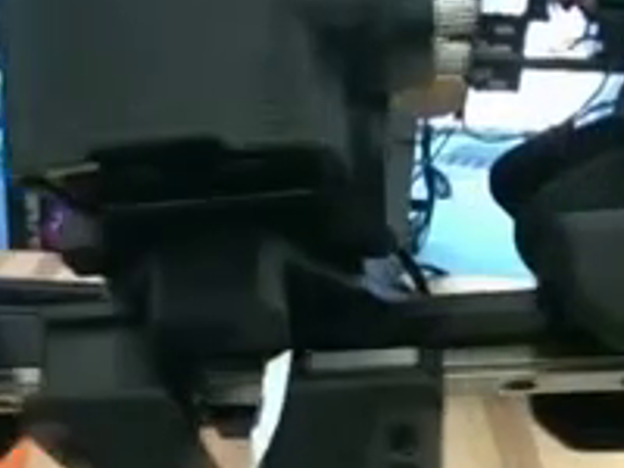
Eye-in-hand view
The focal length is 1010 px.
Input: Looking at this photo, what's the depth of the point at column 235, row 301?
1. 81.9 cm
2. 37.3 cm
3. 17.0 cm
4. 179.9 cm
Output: 3.
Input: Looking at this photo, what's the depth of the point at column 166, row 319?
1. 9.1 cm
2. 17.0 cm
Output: 2.
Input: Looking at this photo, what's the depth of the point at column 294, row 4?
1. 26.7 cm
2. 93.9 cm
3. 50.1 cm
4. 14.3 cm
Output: 4.
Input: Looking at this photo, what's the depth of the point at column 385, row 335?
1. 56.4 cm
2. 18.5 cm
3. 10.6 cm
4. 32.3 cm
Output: 2.
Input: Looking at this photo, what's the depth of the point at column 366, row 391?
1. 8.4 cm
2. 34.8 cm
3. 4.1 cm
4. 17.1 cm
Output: 4.
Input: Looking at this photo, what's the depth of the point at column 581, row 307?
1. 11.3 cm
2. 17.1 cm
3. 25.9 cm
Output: 2.
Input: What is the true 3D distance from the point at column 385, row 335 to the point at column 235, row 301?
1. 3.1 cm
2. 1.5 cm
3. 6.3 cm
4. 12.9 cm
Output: 1.
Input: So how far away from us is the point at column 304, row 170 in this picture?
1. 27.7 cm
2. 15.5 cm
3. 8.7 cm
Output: 2.
